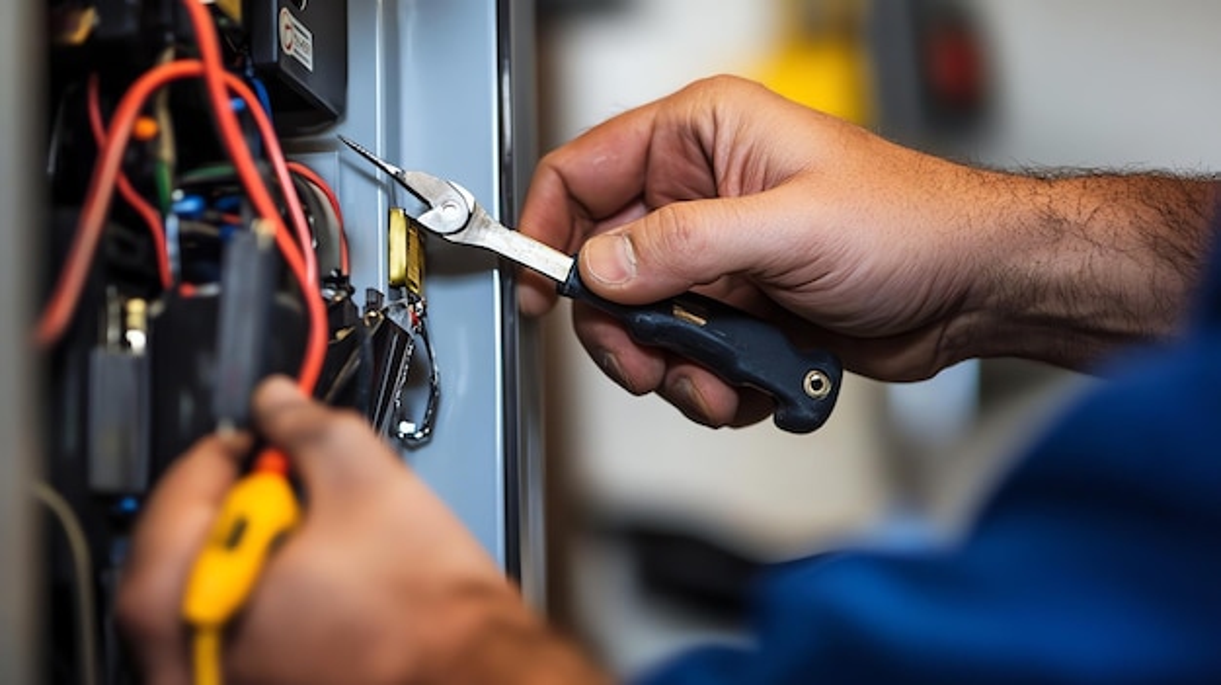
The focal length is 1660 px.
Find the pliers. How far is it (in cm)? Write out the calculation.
Position in the image: (656, 321)
Opposite edges: (340, 137), (835, 399)
Span in pixels = sqrt((835 - 340)^2 + (399 - 137)^2) = 560 px
True span ≈ 19.4 cm
Depth = focal length * true span / span in pixels = 1660 * 19.4 / 560 = 57.5 cm
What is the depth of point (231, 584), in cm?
39.5
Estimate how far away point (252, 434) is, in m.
0.428
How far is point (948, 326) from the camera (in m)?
0.657
